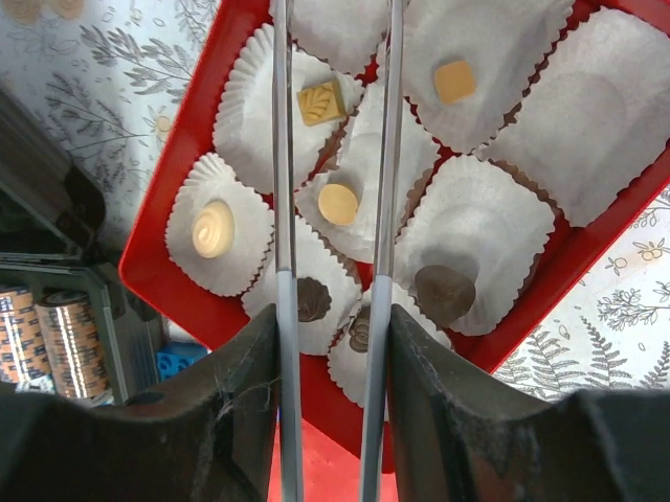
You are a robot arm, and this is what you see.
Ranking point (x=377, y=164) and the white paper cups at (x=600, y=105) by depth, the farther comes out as point (x=377, y=164).
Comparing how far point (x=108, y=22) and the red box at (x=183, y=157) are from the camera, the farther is point (x=108, y=22).
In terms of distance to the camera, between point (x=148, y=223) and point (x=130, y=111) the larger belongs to point (x=130, y=111).
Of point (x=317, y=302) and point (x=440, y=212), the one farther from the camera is point (x=317, y=302).
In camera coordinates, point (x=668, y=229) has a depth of 22.6 cm.
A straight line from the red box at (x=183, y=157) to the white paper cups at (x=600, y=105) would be 21.6 cm long.
